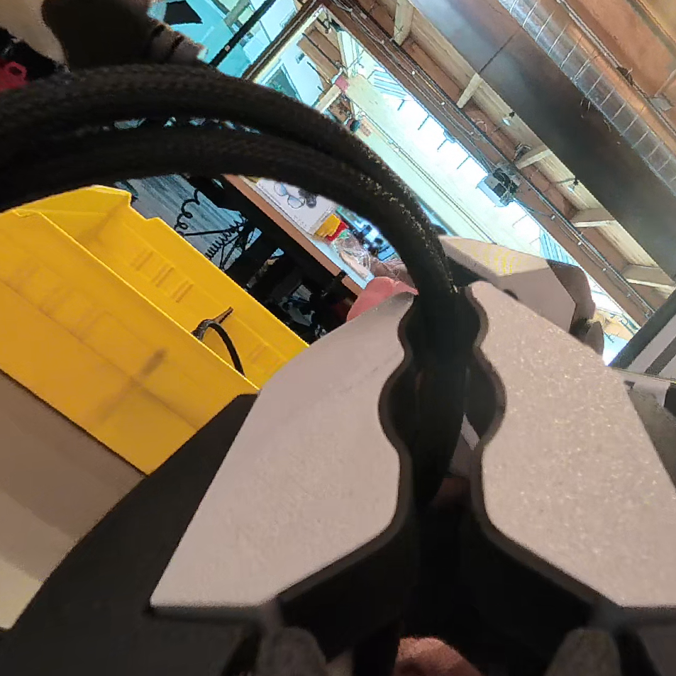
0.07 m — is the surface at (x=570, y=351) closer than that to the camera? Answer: no
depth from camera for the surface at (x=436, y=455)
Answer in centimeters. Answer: 12.0
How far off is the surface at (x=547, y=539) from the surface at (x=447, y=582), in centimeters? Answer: 11.5
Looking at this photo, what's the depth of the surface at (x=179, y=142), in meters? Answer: 0.092
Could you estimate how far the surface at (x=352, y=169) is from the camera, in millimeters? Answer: 105
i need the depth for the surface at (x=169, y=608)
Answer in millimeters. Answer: 67
